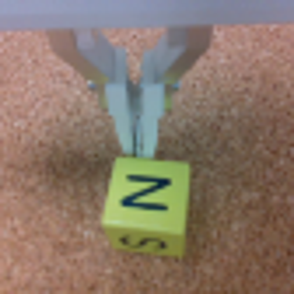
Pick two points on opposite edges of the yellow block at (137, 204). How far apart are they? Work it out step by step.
Real size: about 3.3 cm
Endpoints: (108, 202), (188, 209)
Size in the image = sqrt((188 - 108)^2 + (209 - 202)^2) = 80 px
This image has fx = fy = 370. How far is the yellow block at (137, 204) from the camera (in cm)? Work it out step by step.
Distance = focal length * real size / size in the image = 370 * 3.3 / 80 = 15.3 cm
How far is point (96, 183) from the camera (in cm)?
20.1
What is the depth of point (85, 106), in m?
0.230
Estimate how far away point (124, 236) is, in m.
0.156
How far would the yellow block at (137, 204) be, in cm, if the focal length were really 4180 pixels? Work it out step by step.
Distance = focal length * real size / size in the image = 4180 * 3.3 / 80 = 172.4 cm
